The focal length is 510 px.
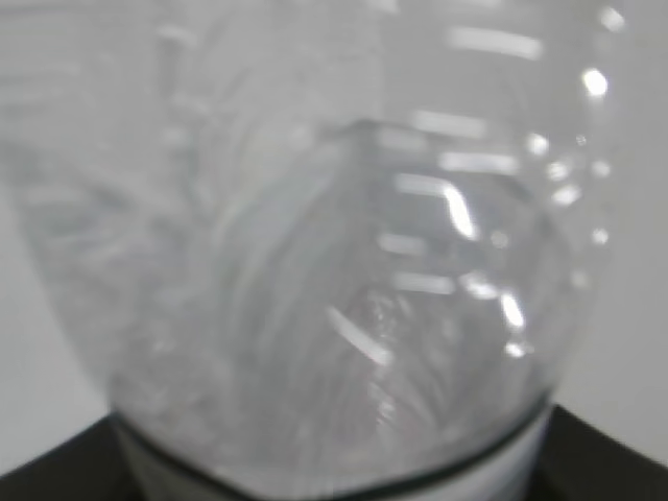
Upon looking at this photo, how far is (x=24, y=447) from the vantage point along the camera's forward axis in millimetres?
243

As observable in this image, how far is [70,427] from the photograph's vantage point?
27.4 centimetres

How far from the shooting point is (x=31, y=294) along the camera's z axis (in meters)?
0.245

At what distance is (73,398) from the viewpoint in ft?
0.899

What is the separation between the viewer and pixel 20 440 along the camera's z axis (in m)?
0.242

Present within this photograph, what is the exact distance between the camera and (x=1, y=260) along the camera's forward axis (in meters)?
0.228

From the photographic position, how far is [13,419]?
0.237 meters

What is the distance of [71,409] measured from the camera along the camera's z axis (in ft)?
0.894

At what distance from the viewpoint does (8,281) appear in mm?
232
